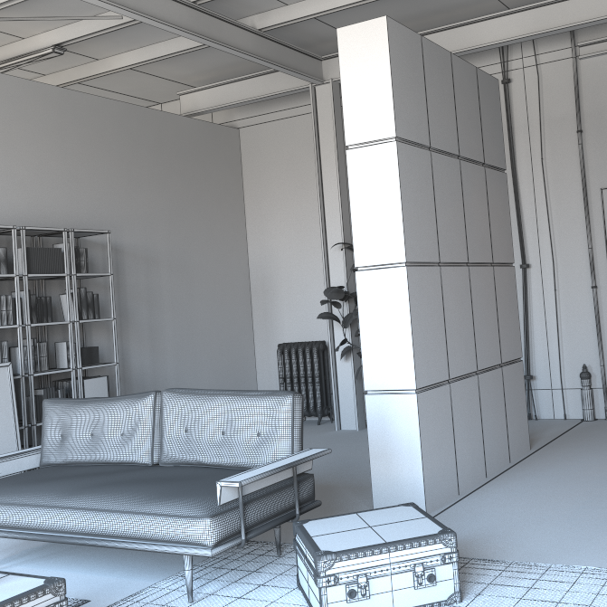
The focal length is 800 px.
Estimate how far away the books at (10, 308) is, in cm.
681.9
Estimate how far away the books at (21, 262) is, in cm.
693.8
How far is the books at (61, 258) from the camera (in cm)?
740.0
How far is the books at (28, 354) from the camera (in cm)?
708.4
